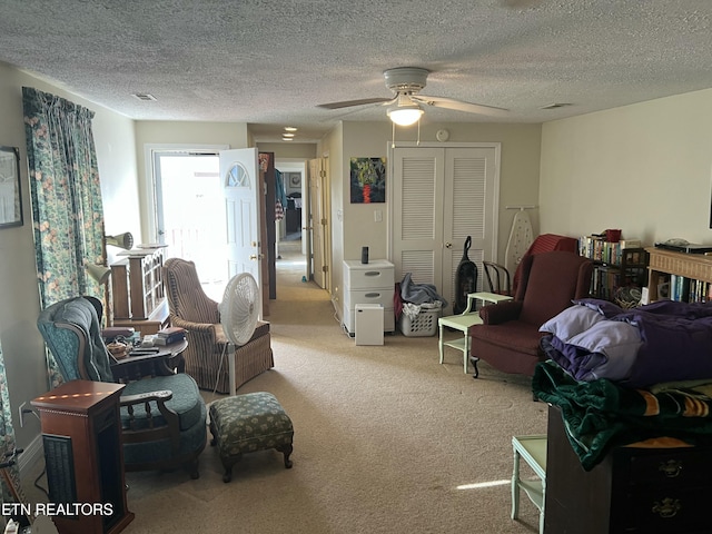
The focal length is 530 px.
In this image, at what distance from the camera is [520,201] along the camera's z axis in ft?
20.1

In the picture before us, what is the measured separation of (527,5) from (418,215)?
3.96 m

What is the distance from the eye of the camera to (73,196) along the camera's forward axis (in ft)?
11.6

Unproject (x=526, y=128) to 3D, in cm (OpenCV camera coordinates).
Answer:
(194, -157, 601)

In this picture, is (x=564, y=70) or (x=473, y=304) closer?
(x=564, y=70)

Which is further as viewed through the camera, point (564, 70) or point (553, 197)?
point (553, 197)

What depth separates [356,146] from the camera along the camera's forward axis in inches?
225

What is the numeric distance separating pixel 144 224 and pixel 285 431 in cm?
359

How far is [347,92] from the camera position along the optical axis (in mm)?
3857

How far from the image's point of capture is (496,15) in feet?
6.90

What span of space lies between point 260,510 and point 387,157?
402 centimetres

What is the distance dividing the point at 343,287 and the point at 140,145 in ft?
8.70

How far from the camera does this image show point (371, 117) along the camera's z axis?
5391mm

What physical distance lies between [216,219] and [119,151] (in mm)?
2777

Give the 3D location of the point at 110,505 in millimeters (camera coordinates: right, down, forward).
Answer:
(-1160, 1128, 2502)

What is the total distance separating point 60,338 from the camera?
266 centimetres

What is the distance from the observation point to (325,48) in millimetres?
2580

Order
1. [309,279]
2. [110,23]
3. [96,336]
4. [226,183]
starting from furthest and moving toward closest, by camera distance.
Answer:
[309,279] > [226,183] > [96,336] > [110,23]

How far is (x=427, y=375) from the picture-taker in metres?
4.50

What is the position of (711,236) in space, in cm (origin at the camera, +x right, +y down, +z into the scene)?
(253, -22, 377)

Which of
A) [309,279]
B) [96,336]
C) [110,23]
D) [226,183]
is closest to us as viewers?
[110,23]

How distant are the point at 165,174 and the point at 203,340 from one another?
3.84m

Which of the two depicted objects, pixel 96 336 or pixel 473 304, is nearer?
pixel 96 336
